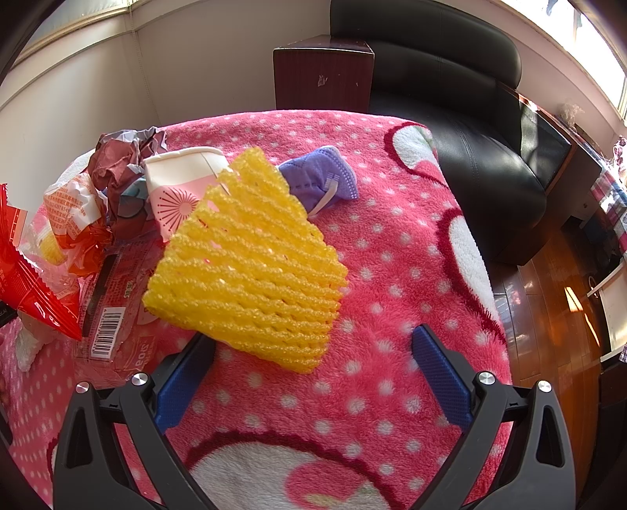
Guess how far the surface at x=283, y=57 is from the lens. About 317 millimeters.
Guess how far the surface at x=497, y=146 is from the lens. About 502 millimeters.
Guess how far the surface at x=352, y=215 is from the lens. About 154 millimeters.
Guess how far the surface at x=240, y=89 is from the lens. About 963 millimeters.
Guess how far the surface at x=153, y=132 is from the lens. About 108 millimeters.
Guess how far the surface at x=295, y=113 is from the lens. About 214 millimeters.
